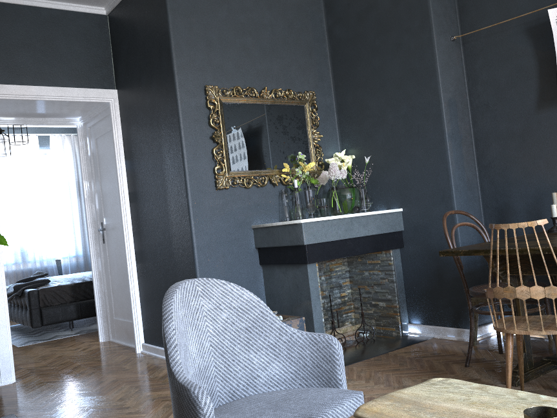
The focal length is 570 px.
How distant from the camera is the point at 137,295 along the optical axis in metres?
4.90

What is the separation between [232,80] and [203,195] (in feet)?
3.04

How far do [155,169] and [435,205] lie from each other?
84.3 inches

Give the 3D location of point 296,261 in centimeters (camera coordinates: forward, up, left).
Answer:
(397, -37, -12)

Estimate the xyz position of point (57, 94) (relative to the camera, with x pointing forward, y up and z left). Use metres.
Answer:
(4.65, 0.93, 1.80)

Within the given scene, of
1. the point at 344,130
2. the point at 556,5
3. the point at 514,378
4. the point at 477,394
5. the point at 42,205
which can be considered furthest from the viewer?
the point at 42,205

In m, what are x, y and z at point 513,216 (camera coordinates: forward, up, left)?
(4.01, -0.05, -1.64)

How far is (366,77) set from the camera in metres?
4.62

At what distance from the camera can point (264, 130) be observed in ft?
14.6

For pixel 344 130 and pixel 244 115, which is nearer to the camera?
pixel 244 115

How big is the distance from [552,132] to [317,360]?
266cm

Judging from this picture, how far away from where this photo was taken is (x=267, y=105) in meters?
4.49

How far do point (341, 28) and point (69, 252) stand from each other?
20.0ft

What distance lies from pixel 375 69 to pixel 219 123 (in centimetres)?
133

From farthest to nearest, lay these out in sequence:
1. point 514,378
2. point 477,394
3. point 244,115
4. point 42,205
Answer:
point 42,205, point 244,115, point 514,378, point 477,394

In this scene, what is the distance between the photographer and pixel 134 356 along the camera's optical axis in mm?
4739

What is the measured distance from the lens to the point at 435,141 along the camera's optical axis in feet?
13.5

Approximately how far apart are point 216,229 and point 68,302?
3.06 meters

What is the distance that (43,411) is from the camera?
3.42m

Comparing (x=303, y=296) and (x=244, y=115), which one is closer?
(x=303, y=296)

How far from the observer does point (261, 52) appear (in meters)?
4.53

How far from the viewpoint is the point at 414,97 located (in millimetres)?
4248

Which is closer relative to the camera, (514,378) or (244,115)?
(514,378)
